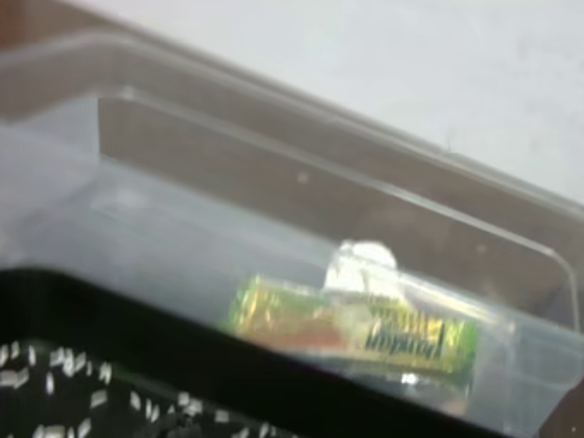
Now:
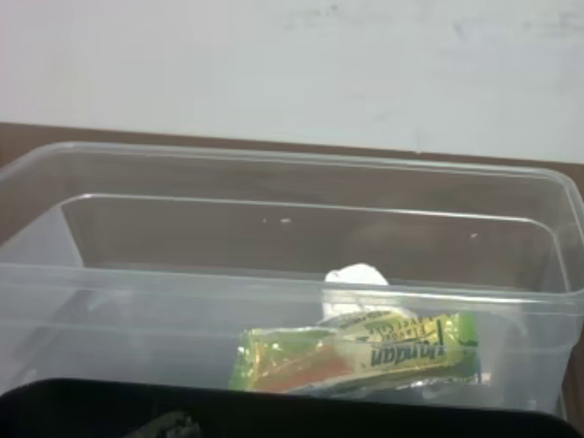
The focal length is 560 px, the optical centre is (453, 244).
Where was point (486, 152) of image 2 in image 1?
[509, 171]
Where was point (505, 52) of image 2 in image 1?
[558, 84]
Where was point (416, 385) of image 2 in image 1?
[407, 381]
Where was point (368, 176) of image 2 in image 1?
[411, 162]
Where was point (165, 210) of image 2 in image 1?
[199, 132]
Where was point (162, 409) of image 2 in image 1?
[150, 332]
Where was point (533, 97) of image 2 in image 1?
[570, 134]
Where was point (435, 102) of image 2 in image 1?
[476, 109]
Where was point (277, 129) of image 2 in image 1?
[314, 86]
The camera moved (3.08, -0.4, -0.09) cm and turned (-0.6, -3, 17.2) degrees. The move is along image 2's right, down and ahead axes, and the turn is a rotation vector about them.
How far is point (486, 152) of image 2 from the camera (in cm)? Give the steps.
Match in image 1: (509, 171)
Lens distortion: small
Corrected for the turn = (509, 171) rotated by (0.6, 3, -17.2) degrees = (513, 147)
Disparity in x = 513 - 486 = 27 px
Pixels from centre = 513 - 453 = 60 px
Depth = (focal length · move right - pixels from centre · move ahead) / disparity = (560 · 3.08 - 60 · (-0.09)) / 27 = (1724.8 - (-5.4)) / 27 = 1730.2 / 27 = 64.1 cm
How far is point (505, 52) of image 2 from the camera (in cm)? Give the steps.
Match in image 1: (558, 84)
Lens distortion: small
Corrected for the turn = (558, 84) rotated by (0.6, 3, -17.2) degrees = (535, 48)
Disparity in x = 535 - 505 = 30 px
Pixels from centre = 535 - 453 = 82 px
Depth = (focal length · move right - pixels from centre · move ahead) / disparity = (560 · 3.08 - 82 · (-0.09)) / 30 = (1724.8 - (-7.38)) / 30 = 1732.18 / 30 = 57.7 cm
